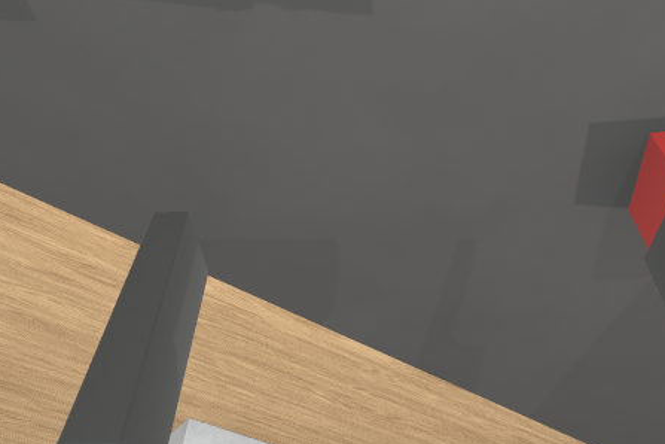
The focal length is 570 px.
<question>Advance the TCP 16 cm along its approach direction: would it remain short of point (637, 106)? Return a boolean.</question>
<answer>false</answer>
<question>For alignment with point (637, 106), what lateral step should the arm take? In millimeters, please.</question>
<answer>That's 75 mm to the right.</answer>
